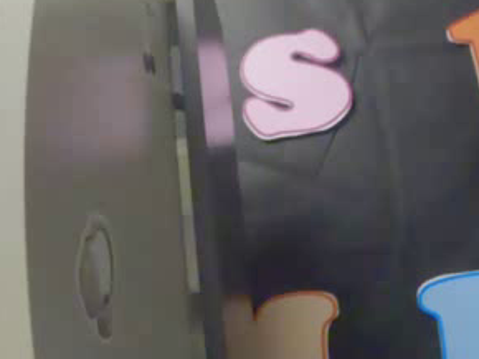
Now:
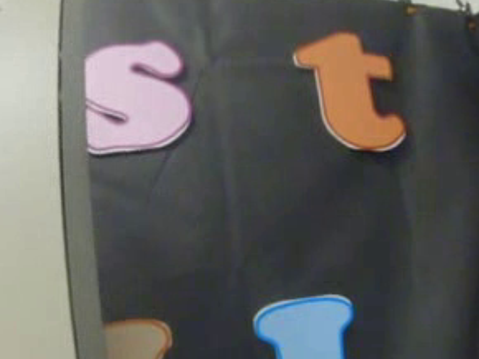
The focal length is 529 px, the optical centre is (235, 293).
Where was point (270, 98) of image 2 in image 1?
[428, 75]
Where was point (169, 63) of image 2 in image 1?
[326, 49]
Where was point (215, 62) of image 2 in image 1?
[371, 43]
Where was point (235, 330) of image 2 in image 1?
[399, 302]
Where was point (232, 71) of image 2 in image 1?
[388, 52]
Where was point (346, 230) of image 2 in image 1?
out of view
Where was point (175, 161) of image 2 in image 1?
[340, 142]
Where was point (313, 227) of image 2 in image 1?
[478, 200]
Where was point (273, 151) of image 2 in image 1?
[435, 124]
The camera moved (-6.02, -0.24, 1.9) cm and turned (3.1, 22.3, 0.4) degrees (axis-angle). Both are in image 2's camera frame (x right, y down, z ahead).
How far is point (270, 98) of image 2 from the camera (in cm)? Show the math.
Same point in image 1: (428, 75)
Lens distortion: too large to triangulate
Depth ≈ 84.1 cm
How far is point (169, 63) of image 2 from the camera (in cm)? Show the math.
Same point in image 1: (326, 49)
Lens distortion: too large to triangulate
Depth ≈ 82.1 cm
